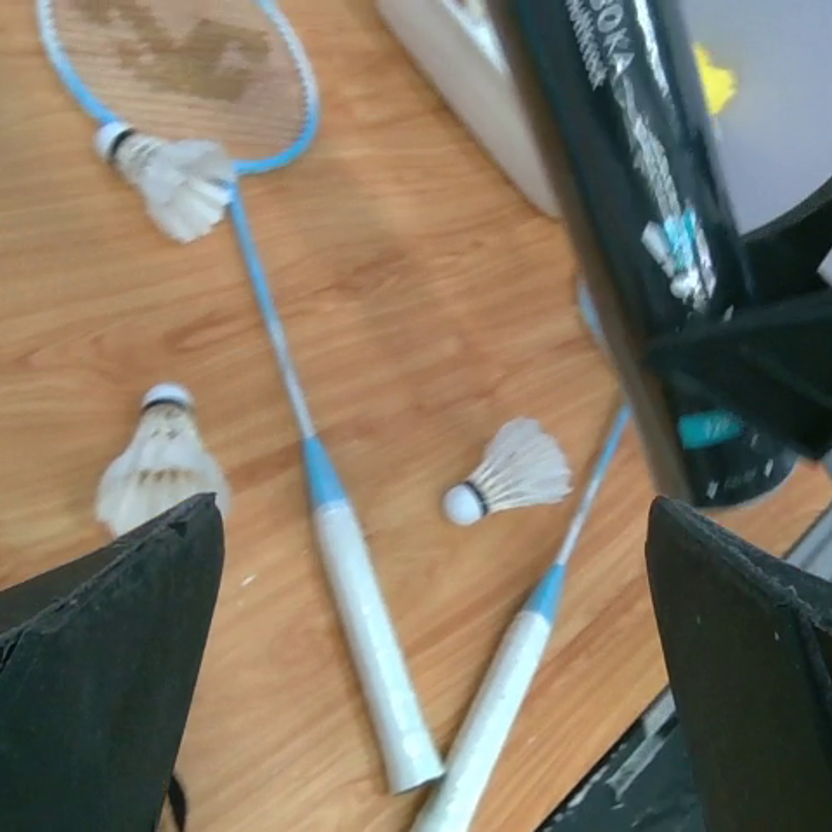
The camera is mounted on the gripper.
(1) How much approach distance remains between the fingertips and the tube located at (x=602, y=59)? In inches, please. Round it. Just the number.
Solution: 7
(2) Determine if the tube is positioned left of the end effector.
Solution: No.
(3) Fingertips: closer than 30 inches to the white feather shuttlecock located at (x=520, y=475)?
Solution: Yes.
